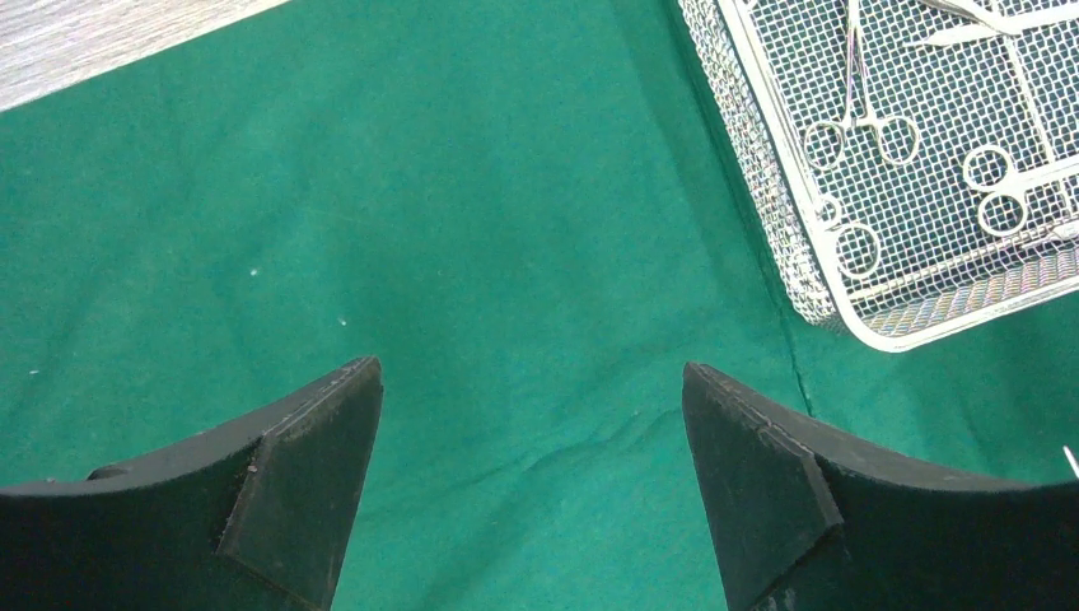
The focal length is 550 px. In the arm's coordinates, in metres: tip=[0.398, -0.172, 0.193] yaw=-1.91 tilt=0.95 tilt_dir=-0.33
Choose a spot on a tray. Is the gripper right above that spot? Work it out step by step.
Tray: at (814, 273)
Spot straight below the gripper: (539, 361)
Offset right in the picture ≈ 0.132 m
Offset up in the picture ≈ 0.042 m
Picture right, in the arm's axes = (cos(yaw), sin(yaw)) = (cos(-1.91), sin(-1.91)) = (-0.333, -0.943)
Picture up, in the arm's axes = (-sin(yaw), cos(yaw)) = (0.943, -0.333)
Move = offset right × picture right + offset up × picture up = 0.132 × (-0.333, -0.943) + 0.042 × (0.943, -0.333) = (-0.004, -0.138) m
Target = tip + move = (0.398, -0.172) + (-0.004, -0.138) = (0.394, -0.310) m
Length of the move = √((-0.004)² + (-0.138)²) = 0.138 m
Lined up (within 0.02 m)? 0.138 ≥ 0.02, so no
